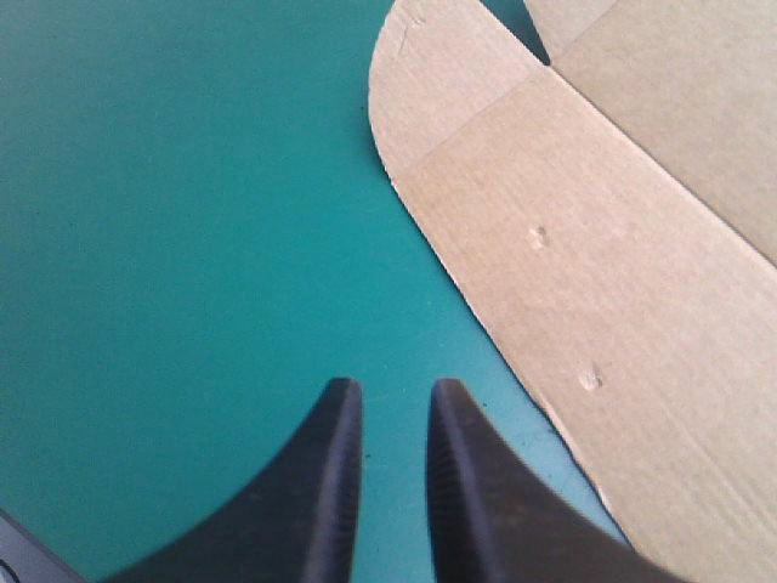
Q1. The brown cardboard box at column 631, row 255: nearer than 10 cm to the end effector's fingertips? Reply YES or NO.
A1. NO

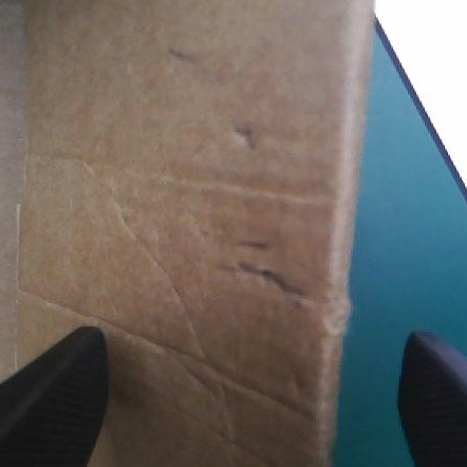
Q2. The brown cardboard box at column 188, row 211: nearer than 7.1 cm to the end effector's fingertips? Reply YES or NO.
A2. YES

